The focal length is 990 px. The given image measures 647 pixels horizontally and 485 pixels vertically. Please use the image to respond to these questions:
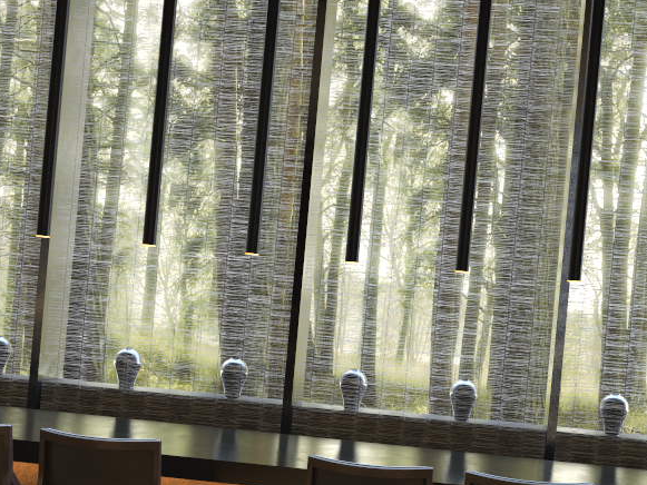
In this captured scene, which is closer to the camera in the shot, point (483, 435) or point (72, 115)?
point (483, 435)

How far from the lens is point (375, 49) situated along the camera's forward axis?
447cm

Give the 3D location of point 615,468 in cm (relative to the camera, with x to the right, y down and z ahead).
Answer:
(144, 111, 470)

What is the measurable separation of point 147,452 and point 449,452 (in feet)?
5.79

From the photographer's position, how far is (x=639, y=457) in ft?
17.4

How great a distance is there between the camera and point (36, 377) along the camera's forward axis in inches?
230

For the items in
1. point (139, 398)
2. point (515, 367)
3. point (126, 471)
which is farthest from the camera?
point (515, 367)

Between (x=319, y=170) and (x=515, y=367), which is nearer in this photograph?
(x=319, y=170)

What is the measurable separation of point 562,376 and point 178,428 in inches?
552

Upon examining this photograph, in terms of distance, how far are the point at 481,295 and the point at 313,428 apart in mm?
1230

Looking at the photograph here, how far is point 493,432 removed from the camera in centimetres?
544

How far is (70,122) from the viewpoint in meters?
6.08

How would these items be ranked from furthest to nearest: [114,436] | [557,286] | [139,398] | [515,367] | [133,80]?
1. [133,80]
2. [515,367]
3. [139,398]
4. [557,286]
5. [114,436]

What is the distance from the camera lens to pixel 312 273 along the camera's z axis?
233 inches

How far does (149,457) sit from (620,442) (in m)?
2.85

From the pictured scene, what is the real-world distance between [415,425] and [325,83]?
2061mm

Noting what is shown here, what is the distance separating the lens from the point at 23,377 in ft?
19.4

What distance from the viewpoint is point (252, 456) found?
166 inches

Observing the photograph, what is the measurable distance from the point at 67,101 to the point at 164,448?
2572 millimetres

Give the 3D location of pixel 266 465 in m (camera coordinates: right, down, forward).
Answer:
(-0.23, 0.92, 4.02)

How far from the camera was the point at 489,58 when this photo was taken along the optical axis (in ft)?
61.1

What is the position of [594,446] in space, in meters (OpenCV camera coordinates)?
(1.51, 1.14, 5.34)

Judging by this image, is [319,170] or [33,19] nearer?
[319,170]
